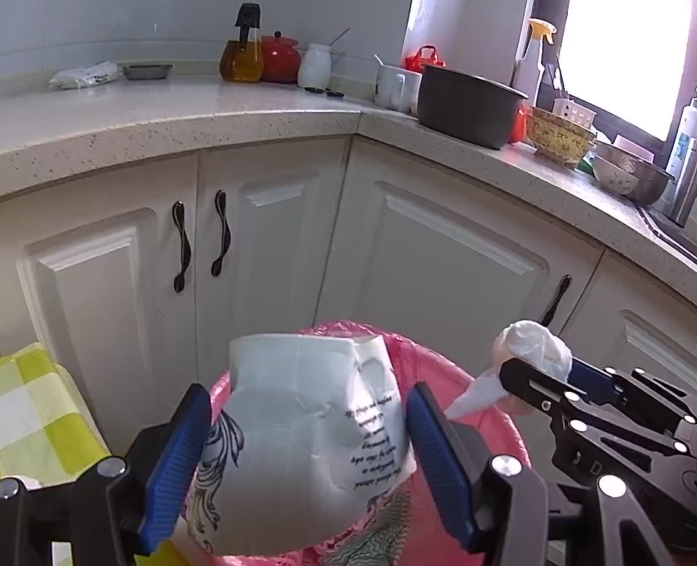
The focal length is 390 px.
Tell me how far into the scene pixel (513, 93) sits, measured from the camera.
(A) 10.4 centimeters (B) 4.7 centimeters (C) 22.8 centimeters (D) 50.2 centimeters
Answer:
D
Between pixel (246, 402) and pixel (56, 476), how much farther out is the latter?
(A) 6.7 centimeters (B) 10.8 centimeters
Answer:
B
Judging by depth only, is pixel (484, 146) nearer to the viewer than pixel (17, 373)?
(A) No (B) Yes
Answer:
A
